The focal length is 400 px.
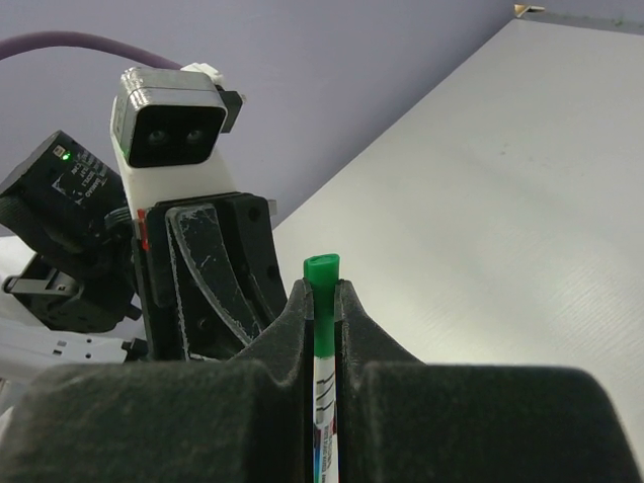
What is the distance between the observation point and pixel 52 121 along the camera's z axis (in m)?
0.561

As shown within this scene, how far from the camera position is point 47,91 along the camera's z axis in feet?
1.778

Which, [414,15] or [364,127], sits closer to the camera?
[414,15]

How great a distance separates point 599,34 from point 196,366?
26.76 inches

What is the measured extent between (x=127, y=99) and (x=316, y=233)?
19.06 inches

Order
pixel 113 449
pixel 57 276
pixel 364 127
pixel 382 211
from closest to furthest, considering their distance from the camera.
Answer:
pixel 113 449 → pixel 57 276 → pixel 382 211 → pixel 364 127

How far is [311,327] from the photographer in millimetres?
101

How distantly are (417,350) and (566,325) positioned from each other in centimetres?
14.3

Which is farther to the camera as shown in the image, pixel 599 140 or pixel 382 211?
pixel 382 211

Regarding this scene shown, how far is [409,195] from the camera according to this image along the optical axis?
0.561 metres

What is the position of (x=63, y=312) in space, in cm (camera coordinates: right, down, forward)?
(-18.6, 5.1, 28.5)

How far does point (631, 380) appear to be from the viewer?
0.296m

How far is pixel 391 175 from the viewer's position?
609mm

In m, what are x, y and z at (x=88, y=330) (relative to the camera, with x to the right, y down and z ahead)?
(-0.177, 0.068, 0.301)

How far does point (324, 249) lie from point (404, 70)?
0.343 metres

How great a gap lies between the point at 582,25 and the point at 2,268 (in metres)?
0.735

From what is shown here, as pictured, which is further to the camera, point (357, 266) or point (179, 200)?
point (357, 266)

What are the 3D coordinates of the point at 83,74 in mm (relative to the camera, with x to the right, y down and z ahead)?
(-325, -228, 544)

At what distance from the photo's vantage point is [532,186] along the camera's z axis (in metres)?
0.448

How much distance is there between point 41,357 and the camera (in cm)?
41.2

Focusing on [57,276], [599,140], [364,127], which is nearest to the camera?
[57,276]

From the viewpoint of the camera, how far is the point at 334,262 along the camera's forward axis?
0.462 ft

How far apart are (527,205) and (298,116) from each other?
391 mm
